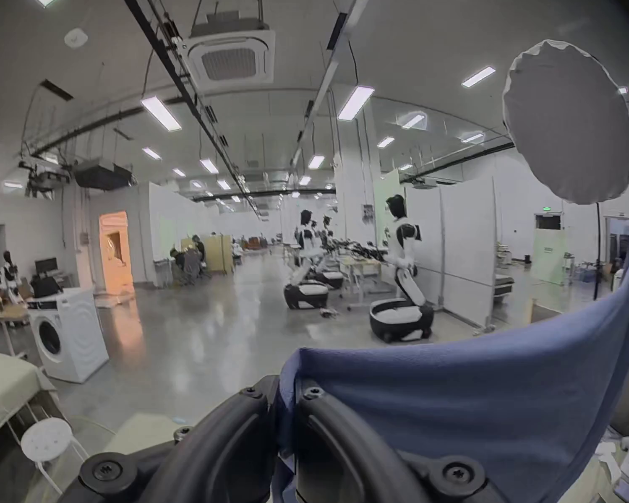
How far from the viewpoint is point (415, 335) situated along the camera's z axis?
94.14 inches

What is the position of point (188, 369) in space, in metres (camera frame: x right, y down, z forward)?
(-1.215, 1.144, 1.907)

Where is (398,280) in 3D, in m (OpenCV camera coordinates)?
(0.939, 0.303, 2.566)

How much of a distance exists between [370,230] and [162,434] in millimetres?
5972

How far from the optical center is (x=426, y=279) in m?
3.690

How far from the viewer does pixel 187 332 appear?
283.0 cm

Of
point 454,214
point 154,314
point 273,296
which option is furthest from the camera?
point 273,296

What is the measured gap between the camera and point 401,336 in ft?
7.794

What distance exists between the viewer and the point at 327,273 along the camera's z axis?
510.5cm

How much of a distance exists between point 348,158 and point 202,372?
5866mm

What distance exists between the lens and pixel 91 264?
16.790ft

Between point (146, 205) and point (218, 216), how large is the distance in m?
2.427

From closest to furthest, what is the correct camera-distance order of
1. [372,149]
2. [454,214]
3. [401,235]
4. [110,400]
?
1. [110,400]
2. [401,235]
3. [454,214]
4. [372,149]

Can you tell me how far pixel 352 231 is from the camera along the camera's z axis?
609.8 centimetres

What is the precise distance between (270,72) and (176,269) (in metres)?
5.879

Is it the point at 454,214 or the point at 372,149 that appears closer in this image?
the point at 454,214

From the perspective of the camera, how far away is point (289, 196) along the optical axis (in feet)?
25.161

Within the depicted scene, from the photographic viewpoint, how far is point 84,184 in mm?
4188

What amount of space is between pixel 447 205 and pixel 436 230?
464 millimetres

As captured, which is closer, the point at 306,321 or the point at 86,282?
the point at 306,321

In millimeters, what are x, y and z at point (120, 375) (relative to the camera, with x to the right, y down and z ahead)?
(-1868, 1183, 1565)

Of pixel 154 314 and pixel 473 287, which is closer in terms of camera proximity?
pixel 473 287

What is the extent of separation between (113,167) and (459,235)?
7694 mm
